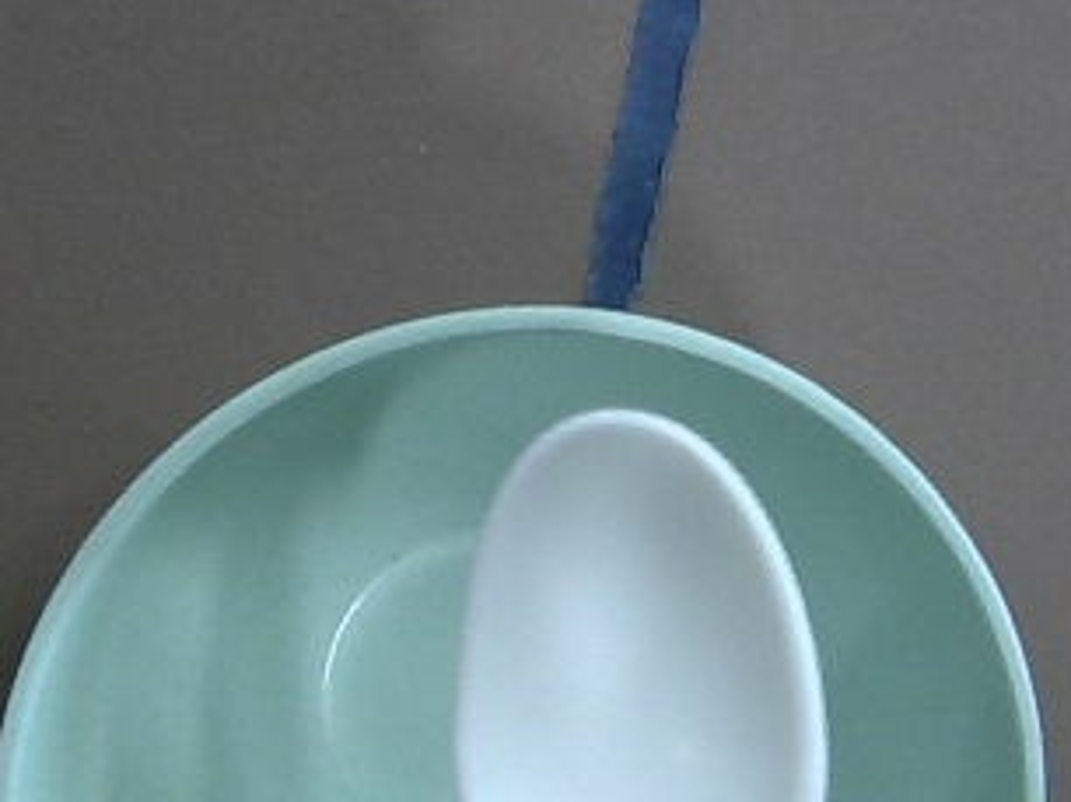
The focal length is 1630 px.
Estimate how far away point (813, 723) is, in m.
0.155
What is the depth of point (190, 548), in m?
0.225
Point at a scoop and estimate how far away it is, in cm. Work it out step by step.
Position in the image: (638, 684)
Endpoints: (460, 773), (824, 773)
Apparent span = 824 − 460 = 364 px
Physical span ≈ 3.4 cm
Distance = focal length × physical span / apparent span = 1630 × 3.4 / 364 = 15.2 cm
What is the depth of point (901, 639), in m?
0.237
